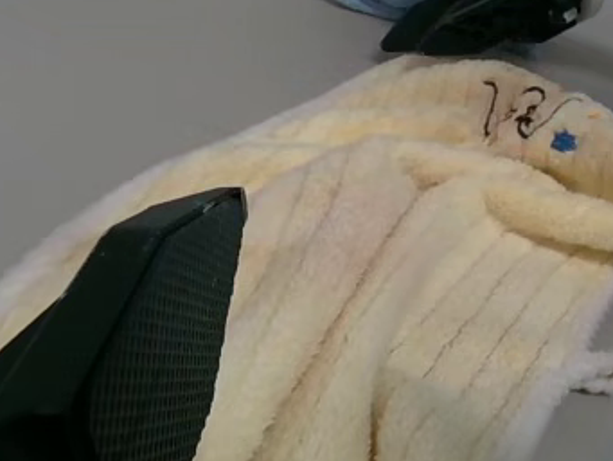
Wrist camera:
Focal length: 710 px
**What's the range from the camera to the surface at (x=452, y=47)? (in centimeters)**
roughly 39.4 cm

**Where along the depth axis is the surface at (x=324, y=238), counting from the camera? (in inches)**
roughly 8.8 in

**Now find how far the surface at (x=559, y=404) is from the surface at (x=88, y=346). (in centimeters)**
roughly 19.2 cm

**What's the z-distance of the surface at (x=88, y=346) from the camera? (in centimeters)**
roughly 6.7 cm

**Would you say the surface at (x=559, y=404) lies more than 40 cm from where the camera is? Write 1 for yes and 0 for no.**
0

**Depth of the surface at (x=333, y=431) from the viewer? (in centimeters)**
roughly 17.2 cm

